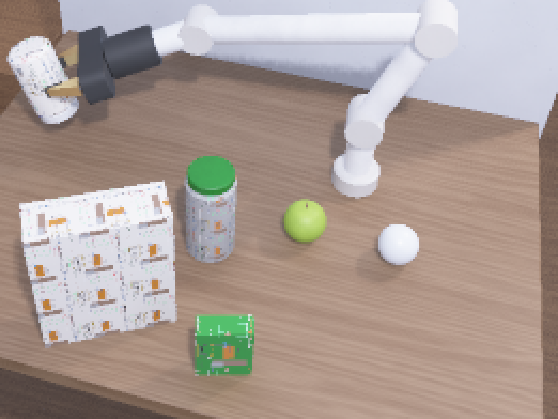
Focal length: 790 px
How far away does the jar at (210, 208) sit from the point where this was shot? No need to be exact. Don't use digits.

One hundred four centimetres.

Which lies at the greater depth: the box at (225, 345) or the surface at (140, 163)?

The surface at (140, 163).

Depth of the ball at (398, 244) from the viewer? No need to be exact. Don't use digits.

One hundred eleven centimetres.

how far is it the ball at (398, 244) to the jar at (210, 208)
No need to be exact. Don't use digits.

Twenty-seven centimetres.

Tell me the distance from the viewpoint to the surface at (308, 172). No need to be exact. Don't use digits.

One hundred twenty-six centimetres.

